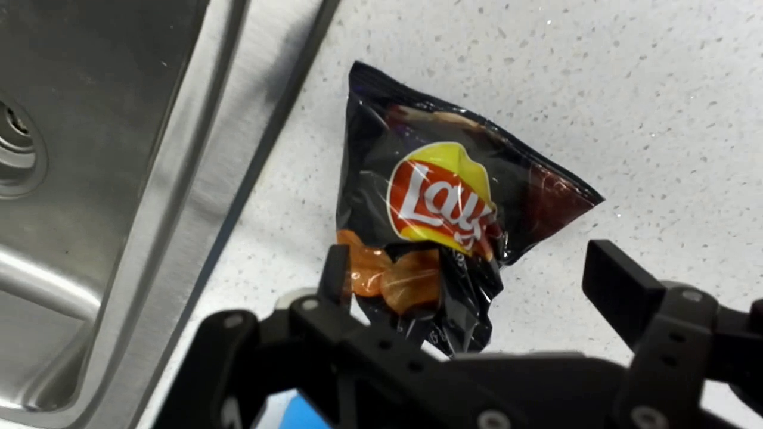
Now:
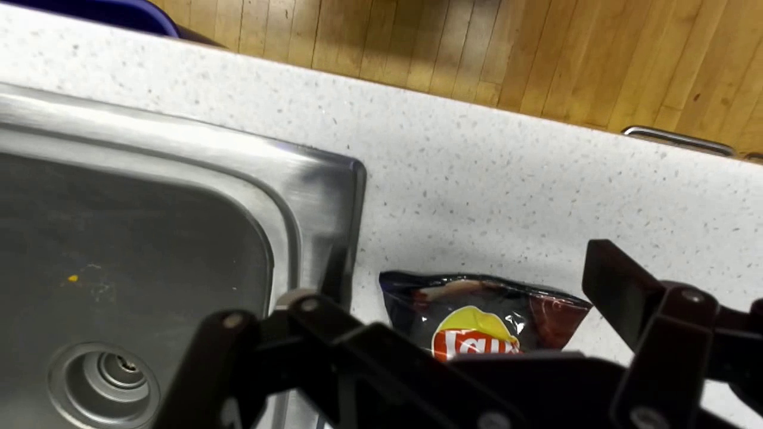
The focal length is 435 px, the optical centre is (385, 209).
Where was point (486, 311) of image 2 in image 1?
[473, 160]
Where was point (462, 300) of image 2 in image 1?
[450, 134]
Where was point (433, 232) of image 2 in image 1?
[444, 32]
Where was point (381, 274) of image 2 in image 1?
[355, 67]
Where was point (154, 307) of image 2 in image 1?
[57, 54]
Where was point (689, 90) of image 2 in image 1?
hidden
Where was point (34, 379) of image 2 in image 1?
out of view
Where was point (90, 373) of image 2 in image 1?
out of view
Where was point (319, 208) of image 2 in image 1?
out of view
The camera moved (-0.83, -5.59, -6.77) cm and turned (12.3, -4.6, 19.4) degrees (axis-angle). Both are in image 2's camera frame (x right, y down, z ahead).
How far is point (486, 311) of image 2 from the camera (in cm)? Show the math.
In image 1: (473, 160)
Lens distortion: small
With the camera's turn undone = (473, 160) rotated by (-12.3, 4.6, -19.4) degrees = (503, 219)
Parallax in y = 219 - 311 = -92 px
Pixels from centre = 219 - 209 = 10 px
Depth = (focal length * move down - pixels from centre * move ahead) / parallax = (435 * (-5.59) - 10 * (-6.77)) / (-92) = (-2431.65 - (-67.7)) / (-92) = -2363.95 / (-92) = 25.7 cm
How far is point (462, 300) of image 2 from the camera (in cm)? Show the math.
In image 1: (450, 134)
Lens distortion: small
With the camera's turn undone = (450, 134) rotated by (-12.3, 4.6, -19.4) degrees = (471, 203)
Parallax in y = 203 - 300 = -97 px
Pixels from centre = 203 - 209 = -6 px
Depth = (focal length * move down - pixels from centre * move ahead) / parallax = (435 * (-5.59) - (-6) * (-6.77)) / (-97) = (-2431.65 - 40.62) / (-97) = -2472.27 / (-97) = 25.5 cm
